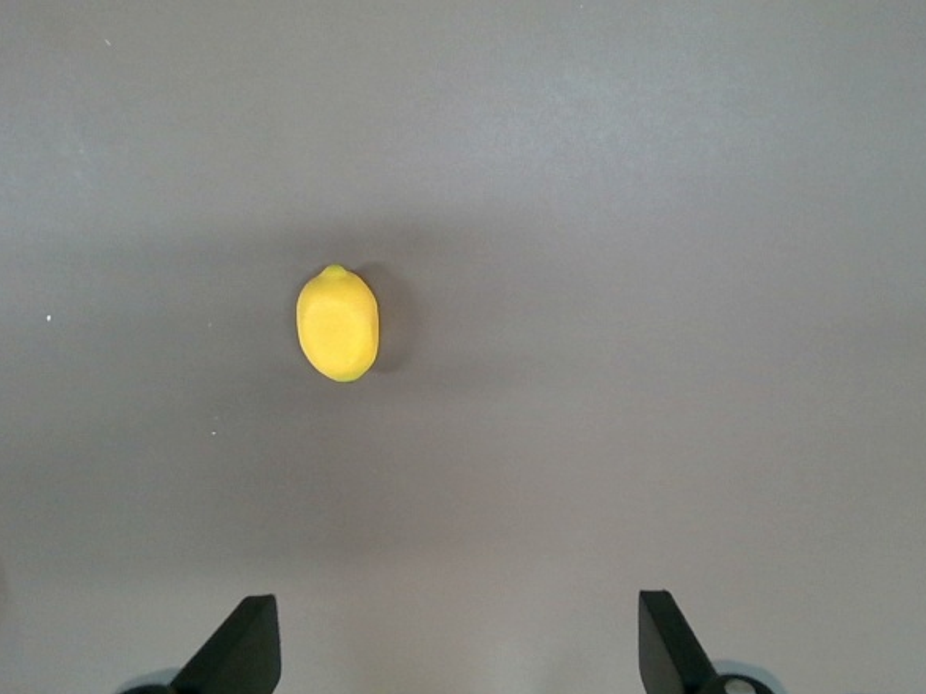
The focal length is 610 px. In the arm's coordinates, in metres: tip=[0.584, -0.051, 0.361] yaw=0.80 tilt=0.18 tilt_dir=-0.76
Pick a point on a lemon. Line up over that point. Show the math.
Lemon: pixel (335, 308)
Where the gripper would land: (480, 325)
Gap right in the picture: about -0.107 m
Gap up in the picture: about 0.026 m
Picture right, in the arm's axes = (cos(yaw), sin(yaw)) = (cos(0.80), sin(0.80)) = (0.697, 0.717)
Picture up, in the arm's axes = (-sin(yaw), cos(yaw)) = (-0.717, 0.697)
Move = gap right * picture right + gap up * picture up = -0.107 * (0.697, 0.717) + 0.026 * (-0.717, 0.697) = (-0.093, -0.059) m
Goal = tip + move = (0.584, -0.051) + (-0.093, -0.059) = (0.491, -0.110) m
Distance to move = sqrt((-0.093)^2 + (-0.059)^2) = 0.110 m
Already lined up (within 0.02 m)? 0.110 >= 0.02, so no
